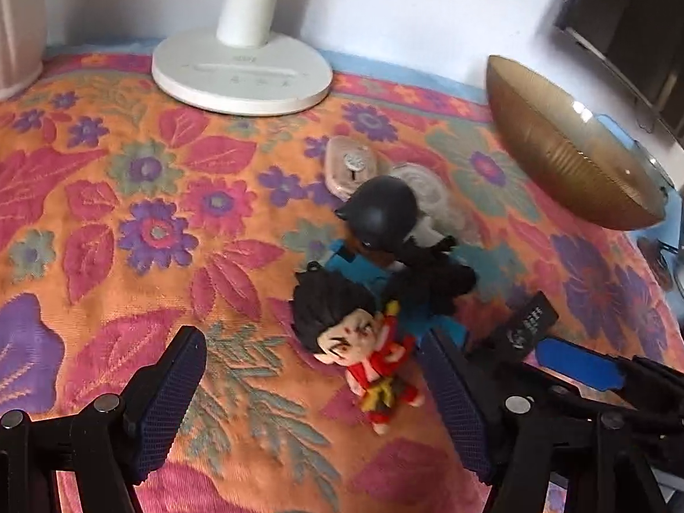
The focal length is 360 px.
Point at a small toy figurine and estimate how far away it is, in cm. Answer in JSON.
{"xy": [338, 325], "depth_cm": 12.9}
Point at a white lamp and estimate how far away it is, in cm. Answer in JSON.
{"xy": [244, 68], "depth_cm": 26.3}
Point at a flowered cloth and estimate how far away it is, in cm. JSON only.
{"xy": [38, 241], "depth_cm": 13.8}
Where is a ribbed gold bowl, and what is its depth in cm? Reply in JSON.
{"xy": [564, 149], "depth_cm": 22.6}
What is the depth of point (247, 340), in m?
0.142
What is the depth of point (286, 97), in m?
0.248
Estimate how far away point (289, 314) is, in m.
0.155
